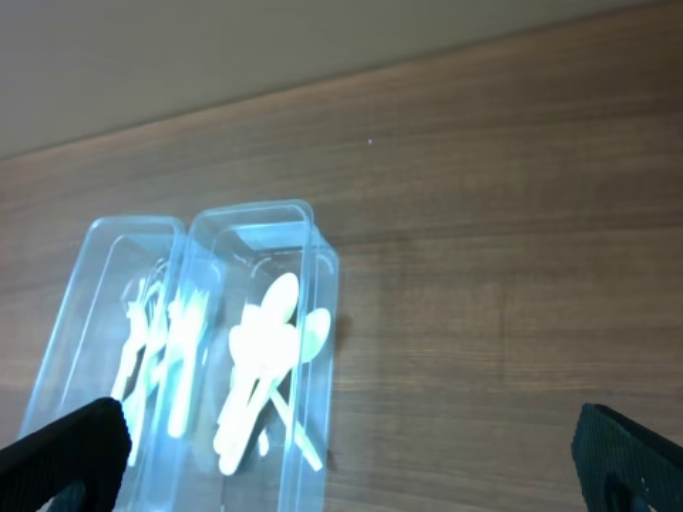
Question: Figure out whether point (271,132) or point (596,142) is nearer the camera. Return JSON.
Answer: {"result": "point (596,142)"}

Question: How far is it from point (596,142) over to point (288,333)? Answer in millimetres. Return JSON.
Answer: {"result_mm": 356}

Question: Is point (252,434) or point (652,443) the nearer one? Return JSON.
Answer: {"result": "point (652,443)"}

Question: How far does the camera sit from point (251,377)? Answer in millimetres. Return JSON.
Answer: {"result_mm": 472}

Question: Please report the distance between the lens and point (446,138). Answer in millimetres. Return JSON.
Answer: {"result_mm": 501}

